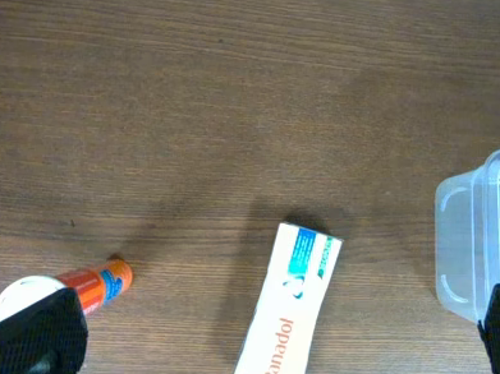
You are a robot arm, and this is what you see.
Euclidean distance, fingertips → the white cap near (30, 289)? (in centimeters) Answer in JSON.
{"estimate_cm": 15.5}
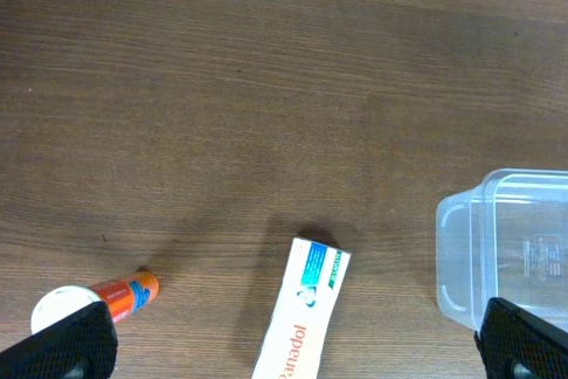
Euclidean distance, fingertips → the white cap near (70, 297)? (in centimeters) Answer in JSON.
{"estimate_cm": 15.3}
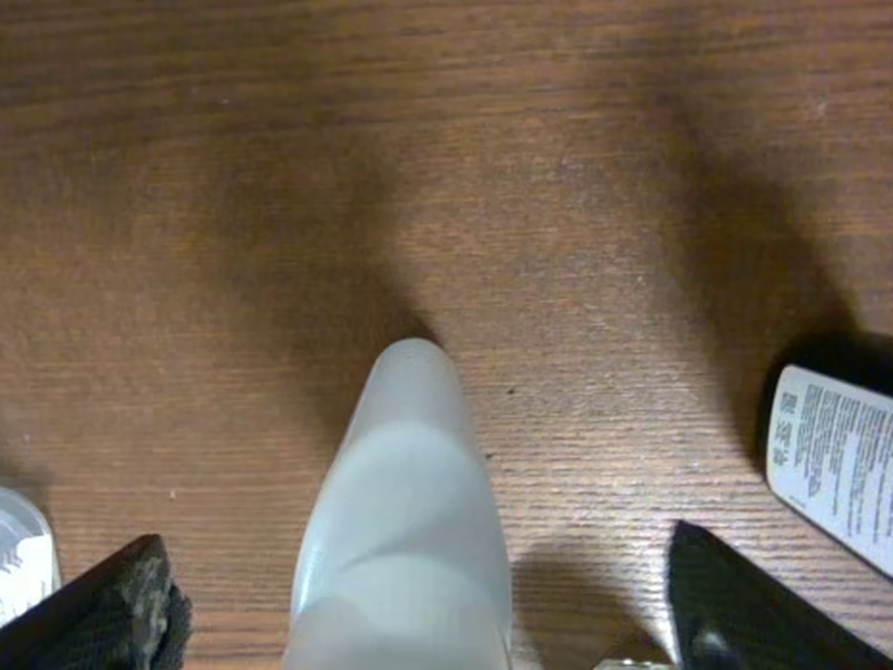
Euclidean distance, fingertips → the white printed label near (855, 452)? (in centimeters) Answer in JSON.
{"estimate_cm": 10.9}
